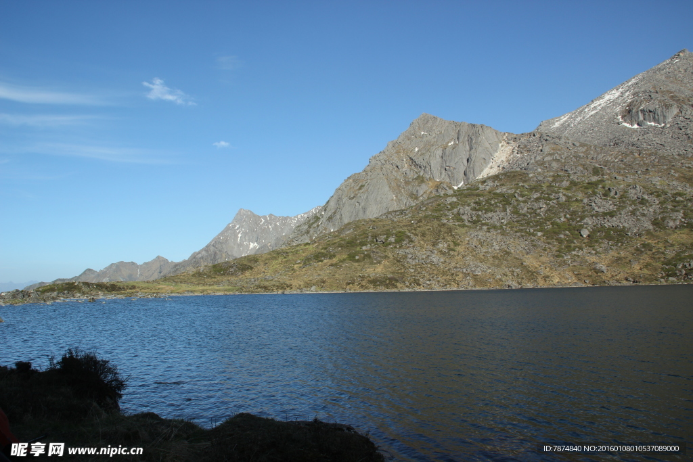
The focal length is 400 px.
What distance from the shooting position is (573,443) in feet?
76.1

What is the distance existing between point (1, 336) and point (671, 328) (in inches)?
4082

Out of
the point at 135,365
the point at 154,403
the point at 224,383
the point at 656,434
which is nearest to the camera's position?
the point at 656,434

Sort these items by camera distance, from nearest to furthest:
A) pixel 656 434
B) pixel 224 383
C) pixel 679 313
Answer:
pixel 656 434 < pixel 224 383 < pixel 679 313

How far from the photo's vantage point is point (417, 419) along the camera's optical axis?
27266mm

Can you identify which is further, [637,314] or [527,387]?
[637,314]

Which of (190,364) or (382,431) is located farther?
(190,364)

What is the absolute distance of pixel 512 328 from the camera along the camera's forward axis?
65.1 meters

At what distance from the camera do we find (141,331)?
69312mm

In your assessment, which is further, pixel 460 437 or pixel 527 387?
pixel 527 387

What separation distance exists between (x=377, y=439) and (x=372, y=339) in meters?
35.8

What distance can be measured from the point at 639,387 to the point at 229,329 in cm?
6109

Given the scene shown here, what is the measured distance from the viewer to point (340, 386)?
1389 inches

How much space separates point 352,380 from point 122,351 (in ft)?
107

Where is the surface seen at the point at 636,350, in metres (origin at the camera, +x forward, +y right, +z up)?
(46.41, 33.81, -13.89)

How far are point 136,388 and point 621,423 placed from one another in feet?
122

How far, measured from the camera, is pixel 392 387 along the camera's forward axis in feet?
115

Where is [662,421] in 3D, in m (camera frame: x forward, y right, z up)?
(25.88, 20.57, -12.36)

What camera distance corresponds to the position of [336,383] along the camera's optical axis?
36.2m

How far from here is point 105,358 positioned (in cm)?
4647

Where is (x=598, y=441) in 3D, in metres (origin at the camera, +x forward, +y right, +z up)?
(23.41, 14.82, -12.38)

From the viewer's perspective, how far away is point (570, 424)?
25953 mm

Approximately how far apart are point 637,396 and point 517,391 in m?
8.73
